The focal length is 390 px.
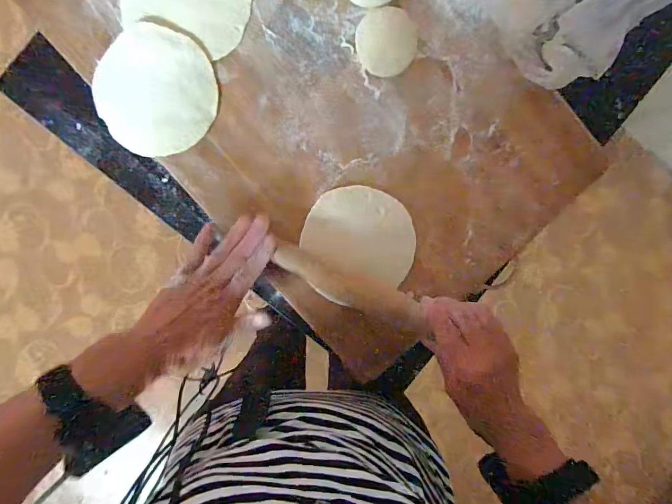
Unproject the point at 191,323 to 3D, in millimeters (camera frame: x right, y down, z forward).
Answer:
(-139, 70, 383)

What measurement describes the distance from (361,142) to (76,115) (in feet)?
1.079

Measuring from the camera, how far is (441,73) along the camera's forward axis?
44.0 centimetres

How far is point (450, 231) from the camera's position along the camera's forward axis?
450mm

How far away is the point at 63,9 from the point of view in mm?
427

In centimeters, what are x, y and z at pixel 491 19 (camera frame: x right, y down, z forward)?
(17.4, -26.0, 42.8)

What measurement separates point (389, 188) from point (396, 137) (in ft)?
0.190

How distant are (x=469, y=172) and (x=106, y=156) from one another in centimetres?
42.2

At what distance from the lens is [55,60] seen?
1.441 feet

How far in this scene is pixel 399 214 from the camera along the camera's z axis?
1.449 feet

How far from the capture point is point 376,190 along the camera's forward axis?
1.438 feet

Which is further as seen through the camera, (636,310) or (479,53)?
(479,53)

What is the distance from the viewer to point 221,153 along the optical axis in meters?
0.442

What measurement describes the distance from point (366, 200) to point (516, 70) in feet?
0.736

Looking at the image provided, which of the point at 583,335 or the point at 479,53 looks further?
the point at 479,53

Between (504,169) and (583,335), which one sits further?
(504,169)

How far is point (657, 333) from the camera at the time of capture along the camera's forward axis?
35.4 centimetres

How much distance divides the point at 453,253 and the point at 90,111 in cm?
44.5

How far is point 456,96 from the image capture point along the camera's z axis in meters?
0.442

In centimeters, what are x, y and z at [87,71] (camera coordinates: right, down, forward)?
(-26.9, -19.6, 43.5)

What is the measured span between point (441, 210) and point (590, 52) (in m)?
0.224
